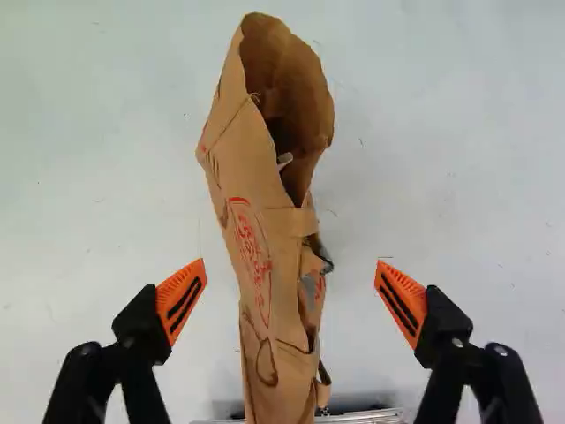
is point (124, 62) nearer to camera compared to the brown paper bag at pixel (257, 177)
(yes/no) No.
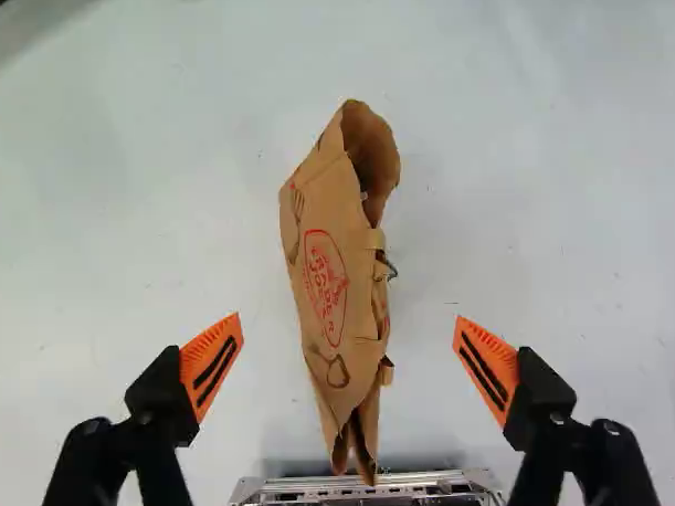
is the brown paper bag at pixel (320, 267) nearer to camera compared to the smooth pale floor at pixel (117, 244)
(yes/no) Yes.
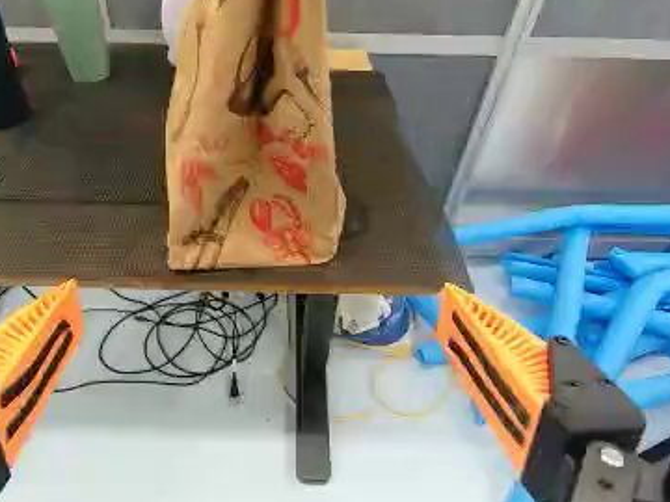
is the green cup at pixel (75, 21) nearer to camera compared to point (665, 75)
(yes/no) Yes.
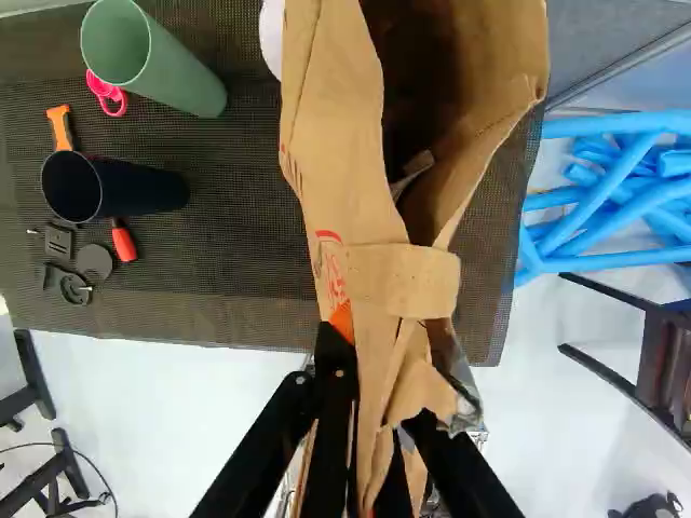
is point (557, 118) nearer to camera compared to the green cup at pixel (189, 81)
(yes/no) No.
